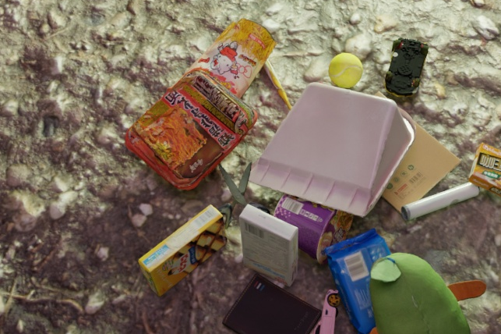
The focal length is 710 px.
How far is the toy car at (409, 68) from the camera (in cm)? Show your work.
Opposite edges: (412, 39), (398, 97)
Real span ≈ 11.5 cm
Span in pixels = √((412 − 398)² + (97 − 39)²) = 60 px
Depth = focal length × real span / span in pixels = 710 × 11.5 / 60 = 136.1 cm
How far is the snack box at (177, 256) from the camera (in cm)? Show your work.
Opposite edges: (147, 279), (226, 216)
Real span ≈ 15.7 cm
Span in pixels = √((226 − 147)² + (279 − 216)²) = 101 px
Depth = focal length × real span / span in pixels = 710 × 15.7 / 101 = 110.4 cm
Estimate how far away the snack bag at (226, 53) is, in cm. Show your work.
Opposite edges: (186, 73), (275, 43)
Real span ≈ 17.7 cm
Span in pixels = √((275 − 186)² + (73 − 43)²) = 94 px
Depth = focal length × real span / span in pixels = 710 × 17.7 / 94 = 133.7 cm
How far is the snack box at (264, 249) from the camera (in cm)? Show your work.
Opposite edges: (247, 204), (290, 285)
Real span ≈ 13.7 cm
Span in pixels = √((290 − 247)² + (285 − 204)²) = 92 px
Depth = focal length × real span / span in pixels = 710 × 13.7 / 92 = 105.7 cm
